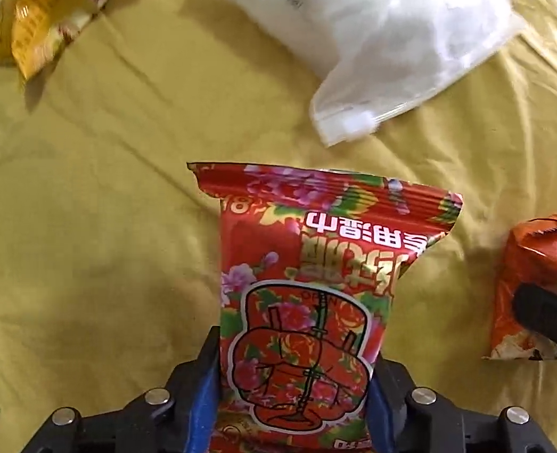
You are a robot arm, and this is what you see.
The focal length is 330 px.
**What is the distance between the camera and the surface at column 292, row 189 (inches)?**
3.8in

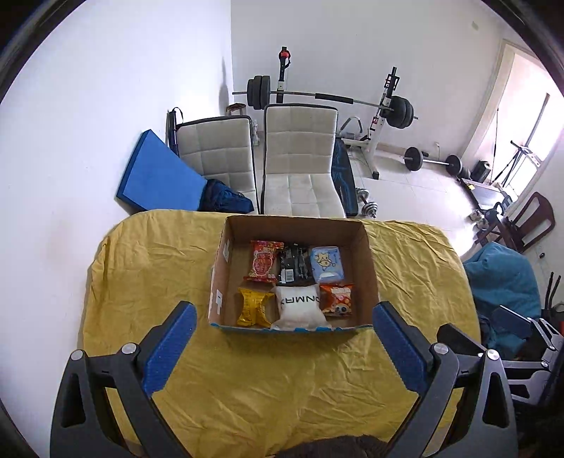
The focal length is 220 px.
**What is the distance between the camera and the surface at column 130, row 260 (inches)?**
18.7in

